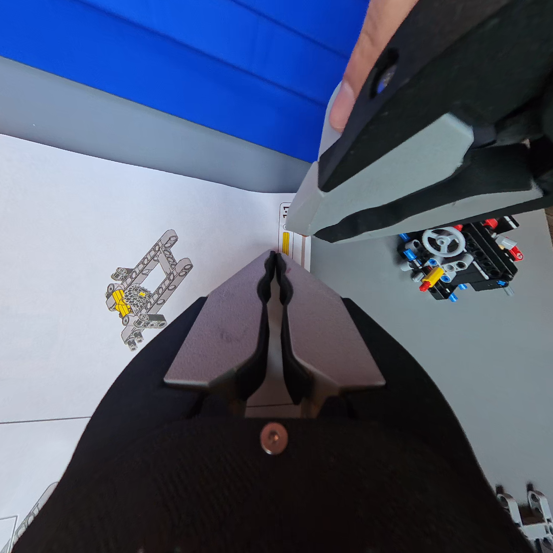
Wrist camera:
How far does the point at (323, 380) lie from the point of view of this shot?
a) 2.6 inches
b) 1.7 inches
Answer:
a
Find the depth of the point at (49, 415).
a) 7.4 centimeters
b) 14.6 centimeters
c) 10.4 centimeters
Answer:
c
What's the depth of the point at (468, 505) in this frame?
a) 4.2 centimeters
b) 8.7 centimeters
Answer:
a
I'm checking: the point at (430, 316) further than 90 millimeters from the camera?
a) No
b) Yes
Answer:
b
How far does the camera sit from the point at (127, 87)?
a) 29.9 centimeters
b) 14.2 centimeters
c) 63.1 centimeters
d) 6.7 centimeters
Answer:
b
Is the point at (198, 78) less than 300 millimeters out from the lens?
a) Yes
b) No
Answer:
a
